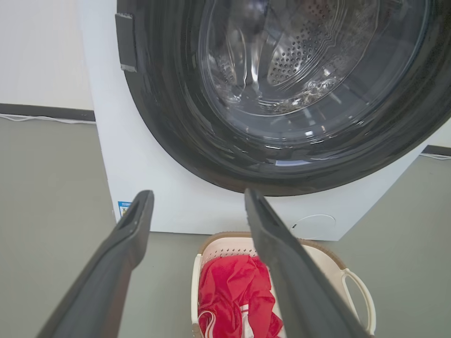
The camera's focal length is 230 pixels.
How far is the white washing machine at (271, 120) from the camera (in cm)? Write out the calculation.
Real size ≈ 57.4 cm
Opposite edges: (96, 120), (446, 120)
Size in the image = 446 - 96 = 350 px
Distance = focal length * real size / size in the image = 230 * 57.4 / 350 = 37.7 cm
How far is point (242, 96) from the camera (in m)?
0.382
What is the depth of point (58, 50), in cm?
72.3
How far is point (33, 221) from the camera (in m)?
0.579
